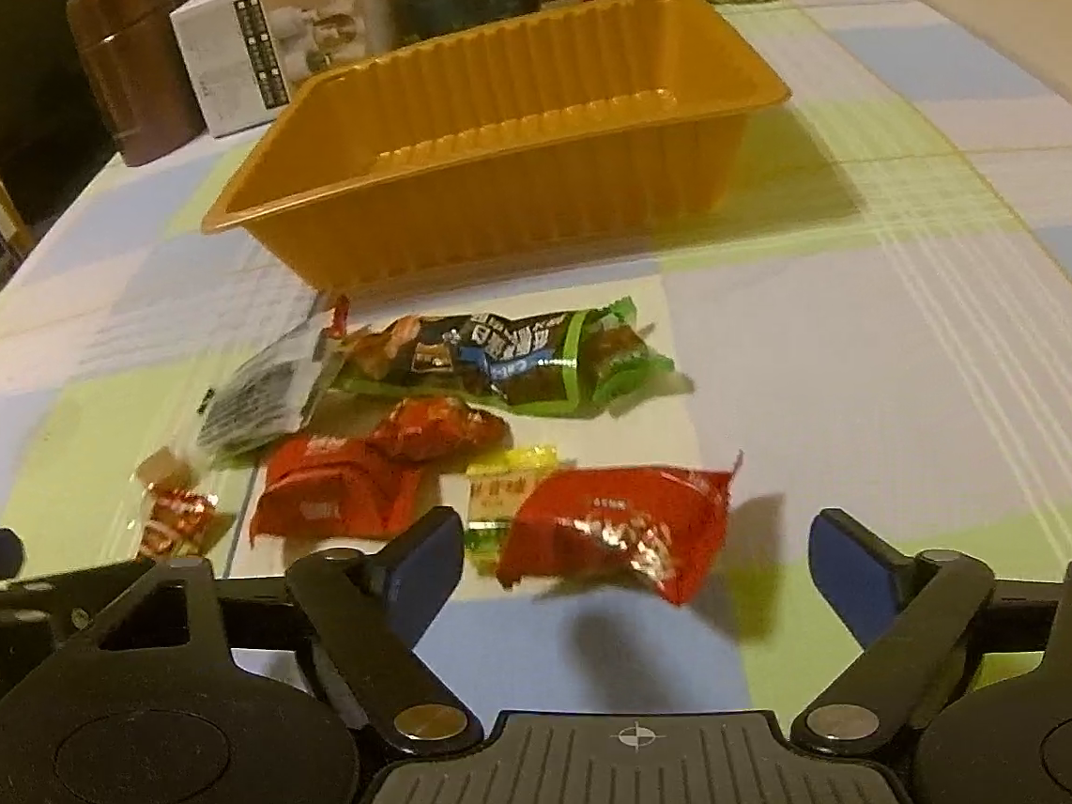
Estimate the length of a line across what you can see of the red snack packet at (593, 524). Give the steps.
Real span ~ 5.7 cm
Edges: (515, 517), (724, 538)
Span in pixels = sqrt((724 - 515)**2 + (538 - 517)**2) = 210 px
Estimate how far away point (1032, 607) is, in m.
0.077
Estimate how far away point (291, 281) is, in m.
0.355
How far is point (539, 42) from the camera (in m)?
0.427
